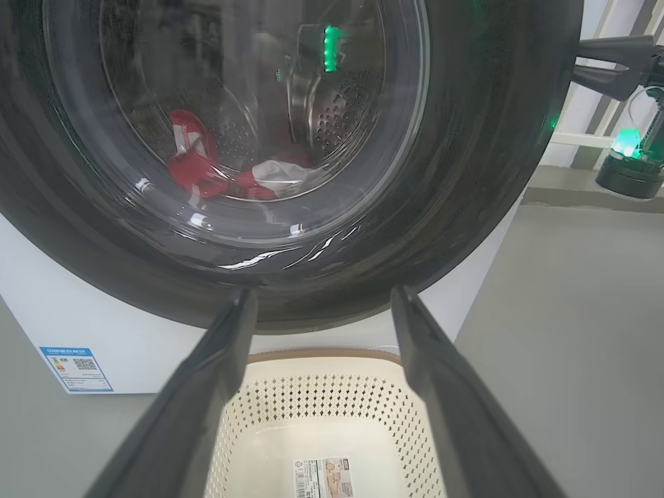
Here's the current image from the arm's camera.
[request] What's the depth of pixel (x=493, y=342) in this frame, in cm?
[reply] roughly 68.6 cm
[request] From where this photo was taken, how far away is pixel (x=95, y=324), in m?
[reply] roughly 0.409 m
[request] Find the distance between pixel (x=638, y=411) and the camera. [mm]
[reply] roughly 583 mm
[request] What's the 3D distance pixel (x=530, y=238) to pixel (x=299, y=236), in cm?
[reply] roughly 92.4 cm
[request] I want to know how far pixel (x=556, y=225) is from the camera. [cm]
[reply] roughly 110.4 cm
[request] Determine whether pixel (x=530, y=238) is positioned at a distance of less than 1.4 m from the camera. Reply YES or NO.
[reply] YES
